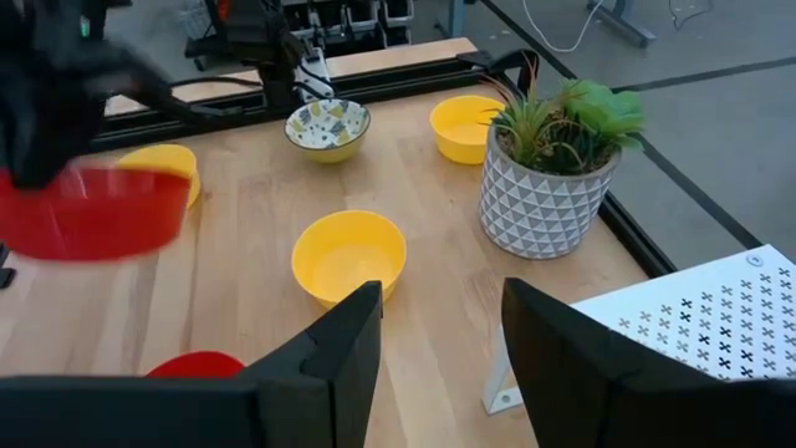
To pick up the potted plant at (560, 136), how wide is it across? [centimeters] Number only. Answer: 11.7
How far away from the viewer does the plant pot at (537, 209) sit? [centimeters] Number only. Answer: 39.6
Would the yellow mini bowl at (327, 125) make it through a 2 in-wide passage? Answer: No.
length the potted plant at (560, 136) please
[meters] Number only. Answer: 0.181
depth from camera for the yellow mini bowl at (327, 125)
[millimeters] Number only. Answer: 599
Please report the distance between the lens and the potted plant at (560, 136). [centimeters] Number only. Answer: 36.4
